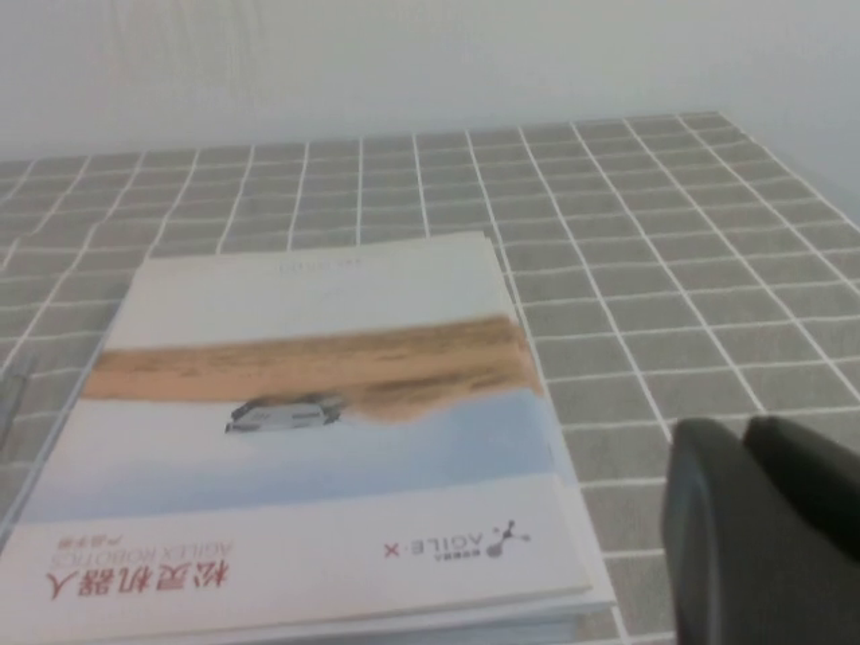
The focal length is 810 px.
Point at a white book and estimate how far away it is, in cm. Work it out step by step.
Position in the image: (303, 450)
Endpoints: (46, 465), (554, 422)
Apparent size = √((554 − 46)² + (465 − 422)²) = 510 px
Actual size ≈ 21.7 cm
Distance from the camera = focal length × actual size ÷ apparent size = 810 × 21.7 ÷ 510 = 34.5 cm
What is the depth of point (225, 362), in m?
0.410
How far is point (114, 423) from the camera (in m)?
0.370
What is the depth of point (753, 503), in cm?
8.8
